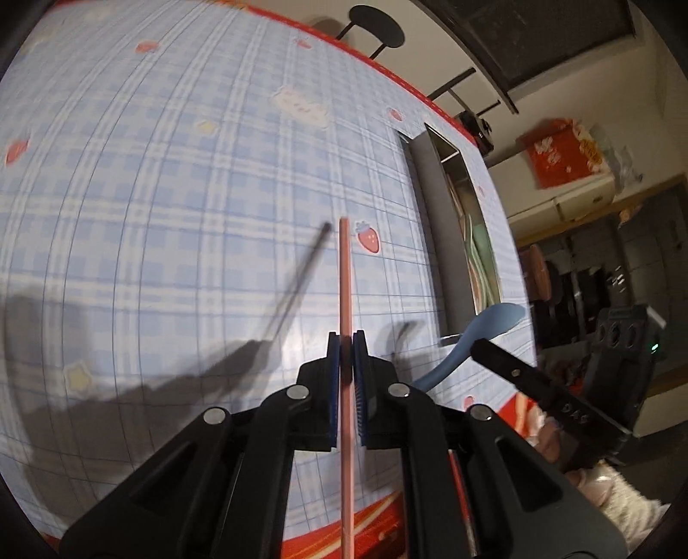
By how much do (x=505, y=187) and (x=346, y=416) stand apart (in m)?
2.00

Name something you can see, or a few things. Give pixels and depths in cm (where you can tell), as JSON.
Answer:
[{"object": "cream fridge", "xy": [589, 198]}, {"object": "tray", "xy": [434, 223], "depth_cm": 29.4}, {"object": "chopstick", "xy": [347, 465], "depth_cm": 10.8}]

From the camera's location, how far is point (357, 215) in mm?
227

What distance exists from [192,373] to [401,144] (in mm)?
344

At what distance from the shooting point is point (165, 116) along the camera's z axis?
0.448 feet

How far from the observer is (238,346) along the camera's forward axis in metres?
0.14

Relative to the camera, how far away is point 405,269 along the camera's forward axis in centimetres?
24.7

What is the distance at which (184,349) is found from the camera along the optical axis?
119 mm

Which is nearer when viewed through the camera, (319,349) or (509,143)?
(319,349)

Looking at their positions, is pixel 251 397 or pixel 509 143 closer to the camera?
pixel 251 397

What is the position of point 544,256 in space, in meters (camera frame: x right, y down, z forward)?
(2.652, -0.247, 2.766)

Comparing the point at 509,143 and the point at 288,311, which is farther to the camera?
the point at 509,143

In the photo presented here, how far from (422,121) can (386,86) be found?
9.3 cm

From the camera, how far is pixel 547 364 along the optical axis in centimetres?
246.9

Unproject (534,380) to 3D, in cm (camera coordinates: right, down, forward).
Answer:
(12.7, 7.0, 13.3)

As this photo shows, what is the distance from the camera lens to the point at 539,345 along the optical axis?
2781mm

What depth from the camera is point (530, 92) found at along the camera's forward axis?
3.485 ft

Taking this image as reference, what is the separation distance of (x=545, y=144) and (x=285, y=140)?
1.97 meters
